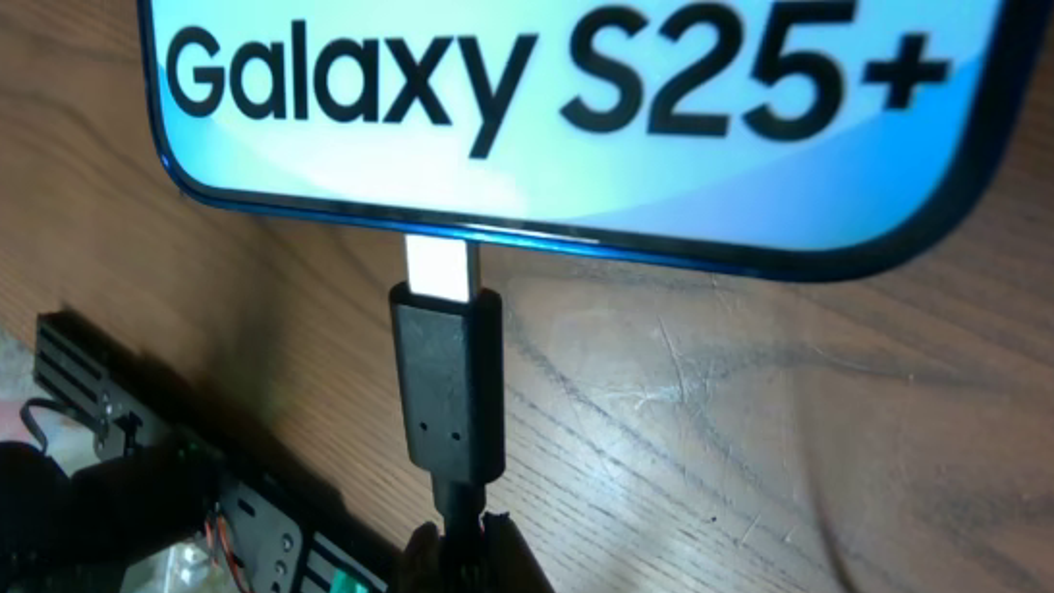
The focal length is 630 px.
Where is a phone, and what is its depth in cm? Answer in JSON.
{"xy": [751, 136], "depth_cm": 4.0}
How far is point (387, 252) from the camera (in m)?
0.317
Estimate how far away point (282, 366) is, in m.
0.373
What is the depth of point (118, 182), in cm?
42.7
